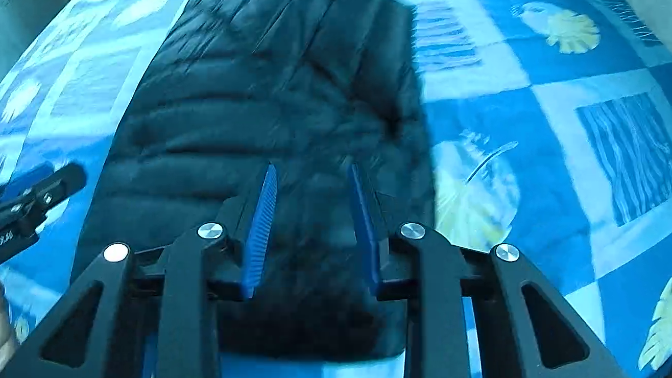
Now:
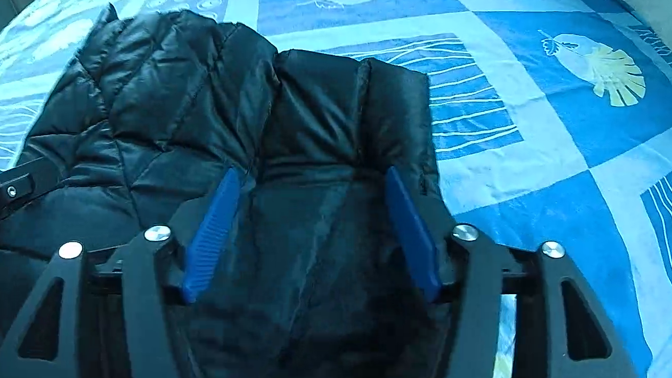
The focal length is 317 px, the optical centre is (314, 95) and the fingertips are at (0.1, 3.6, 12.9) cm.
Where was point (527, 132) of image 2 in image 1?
[487, 61]
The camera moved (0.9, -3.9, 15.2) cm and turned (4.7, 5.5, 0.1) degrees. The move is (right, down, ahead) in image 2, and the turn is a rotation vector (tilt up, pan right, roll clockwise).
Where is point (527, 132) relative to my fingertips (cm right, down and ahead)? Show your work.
In image 1: (487, 61)
Lens distortion: too large to triangulate
Depth by eye ≈ 19.8 cm
Right of the camera ≈ 16.1 cm
Down from the camera ≈ 2.7 cm
Offset = (right, down, depth) − fingertips = (16.1, 2.7, 19.8) − (0.1, 3.6, 12.9) = (16.0, -0.9, 6.9) cm
Would closing now pinch that exact spot? no
